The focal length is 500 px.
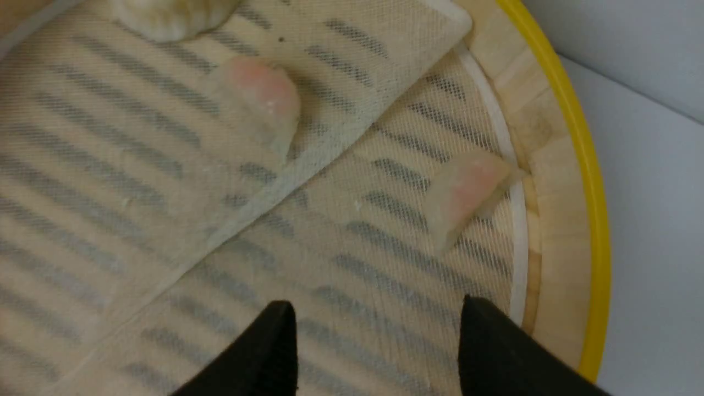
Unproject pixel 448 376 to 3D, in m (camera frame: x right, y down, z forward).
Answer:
(0.032, 0.063, 0.186)

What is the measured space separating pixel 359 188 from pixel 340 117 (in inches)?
1.17

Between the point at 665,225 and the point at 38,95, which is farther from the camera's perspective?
the point at 665,225

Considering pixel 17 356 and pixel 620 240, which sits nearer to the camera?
pixel 17 356

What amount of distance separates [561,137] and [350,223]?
88 millimetres

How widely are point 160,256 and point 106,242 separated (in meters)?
0.020

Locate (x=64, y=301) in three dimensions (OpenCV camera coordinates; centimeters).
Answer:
(-10.5, 3.3, 17.7)

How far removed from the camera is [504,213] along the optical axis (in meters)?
0.193

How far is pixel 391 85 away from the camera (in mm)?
198

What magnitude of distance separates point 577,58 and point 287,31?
0.147m

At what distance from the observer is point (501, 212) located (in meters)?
0.193

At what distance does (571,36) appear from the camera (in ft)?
0.793

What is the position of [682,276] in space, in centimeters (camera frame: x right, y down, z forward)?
(15.1, 3.3, 23.6)

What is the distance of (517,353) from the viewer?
88 millimetres

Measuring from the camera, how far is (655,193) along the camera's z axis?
0.242 metres

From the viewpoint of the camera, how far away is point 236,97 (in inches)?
7.77

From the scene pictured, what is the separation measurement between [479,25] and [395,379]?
0.142 m

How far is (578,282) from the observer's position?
0.182 meters

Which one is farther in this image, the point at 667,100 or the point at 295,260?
the point at 667,100

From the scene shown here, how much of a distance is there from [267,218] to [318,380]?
2.48 inches

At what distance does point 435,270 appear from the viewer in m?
0.189
